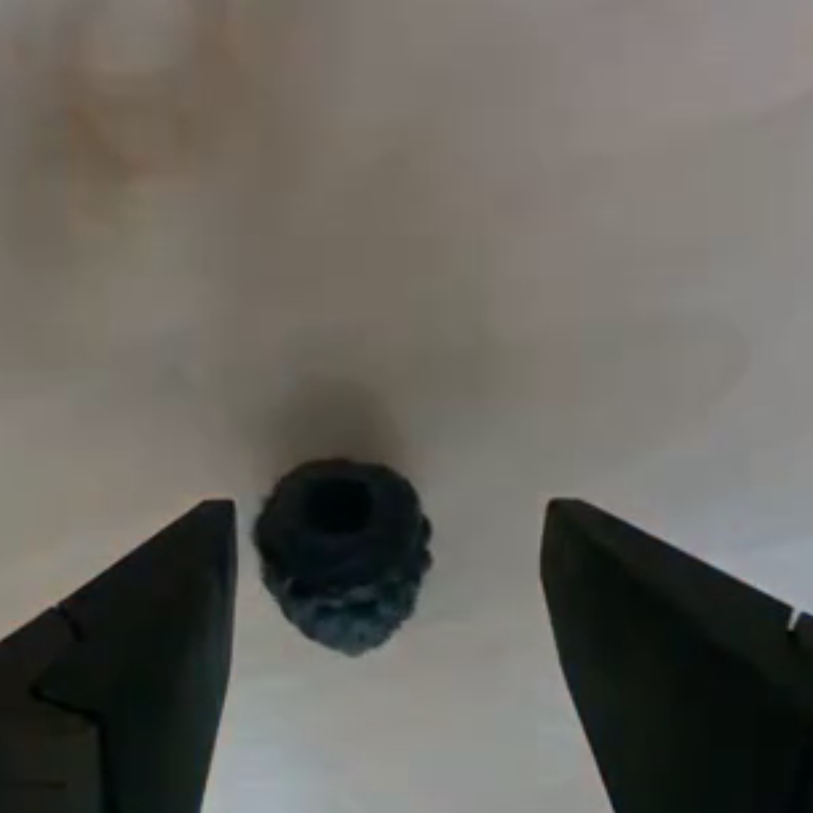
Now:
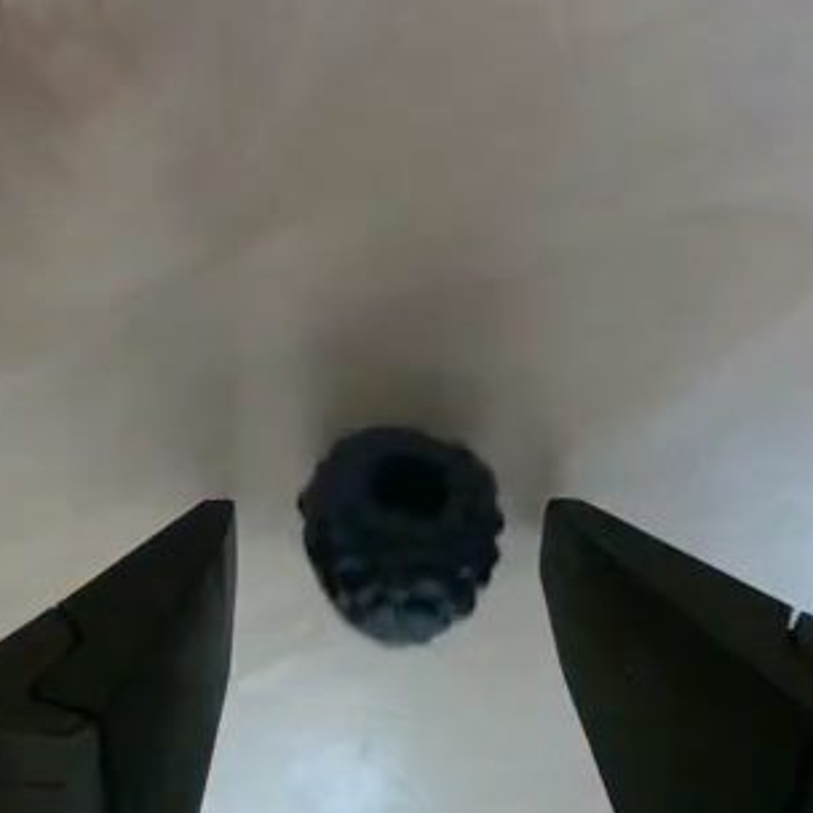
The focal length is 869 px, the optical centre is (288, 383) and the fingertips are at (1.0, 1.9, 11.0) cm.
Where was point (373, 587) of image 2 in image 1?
[319, 597]
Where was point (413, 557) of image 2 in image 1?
[356, 570]
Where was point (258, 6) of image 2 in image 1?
[299, 106]
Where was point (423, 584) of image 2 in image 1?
[375, 592]
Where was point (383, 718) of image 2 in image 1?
[323, 721]
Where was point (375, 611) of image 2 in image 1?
[323, 620]
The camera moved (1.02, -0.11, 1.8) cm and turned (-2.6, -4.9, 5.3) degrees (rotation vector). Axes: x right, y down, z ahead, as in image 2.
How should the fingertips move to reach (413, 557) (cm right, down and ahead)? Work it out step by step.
Match in image 1: (356, 570)
Lens distortion: small
With the camera's turn undone = (356, 570) rotated by (2.6, 4.9, -5.3) degrees = (446, 520)
Shift in y = 520 - 557 = -37 px
Pixels from centre = 520 - 383 = 137 px
Depth = (focal length * move down - pixels from centre * move ahead) / shift = (869 * (-0.11) - 137 * 1.8) / (-37) = (-95.59 - 246.6) / (-37) = -342.19 / (-37) = 9.2 cm
Right of the camera = (x - centre x) * depth / focal length = (413 - 288) * 9.2 / 869 = 1.3 cm
Down from the camera = (y - centre y) * depth / focal length = (557 - 383) * 9.2 / 869 = 1.8 cm
From the fingertips = (right, down, depth) - fingertips = (1.3, 1.8, 9.2) - (1.0, 1.9, 11.0) = (0.3, -0.1, -1.8) cm
Would the fingertips close on that exact spot? yes
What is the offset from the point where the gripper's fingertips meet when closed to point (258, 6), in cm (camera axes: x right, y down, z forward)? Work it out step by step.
Match in image 1: (299, 106)
Lens distortion: small
With the camera's turn undone = (299, 106) rotated by (2.6, 4.9, -5.3) degrees = (346, 58)
Shift in x = 346 - 258 = 88 px
Pixels from centre = 346 - 288 = 58 px
Depth = (focal length * move right - pixels from centre * move ahead) / shift = (869 * 1.02 - 58 * 1.8) / 88 = (886.38 - 104.4) / 88 = 781.98 / 88 = 8.9 cm
Right of the camera = (x - centre x) * depth / focal length = (258 - 288) * 8.9 / 869 = -0.3 cm
Down from the camera = (y - centre y) * depth / focal length = (6 - 383) * 8.9 / 869 = -3.9 cm
From the fingertips = (right, down, depth) - fingertips = (-0.3, -3.9, 8.9) - (1.0, 1.9, 11.0) = (-1.3, -5.8, -2.1) cm
Would the fingertips close on that exact spot? no
